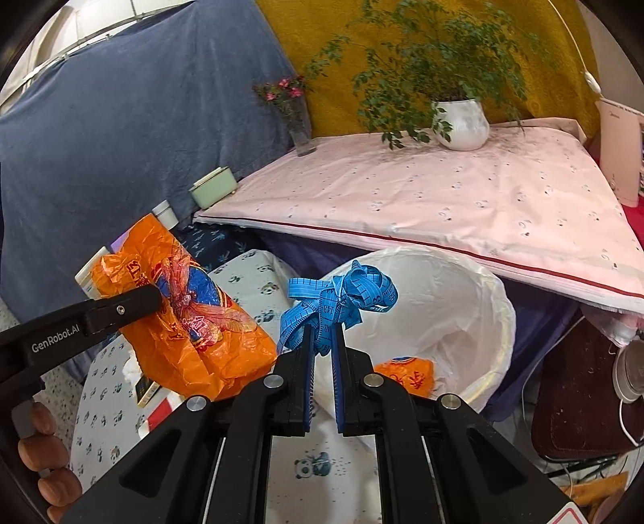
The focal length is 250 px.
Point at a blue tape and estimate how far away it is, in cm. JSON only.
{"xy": [334, 306], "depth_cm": 12.3}
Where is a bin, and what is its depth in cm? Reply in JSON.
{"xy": [463, 306], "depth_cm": 31.1}
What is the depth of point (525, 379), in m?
0.454
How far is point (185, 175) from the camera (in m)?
0.955
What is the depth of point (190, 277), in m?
0.162
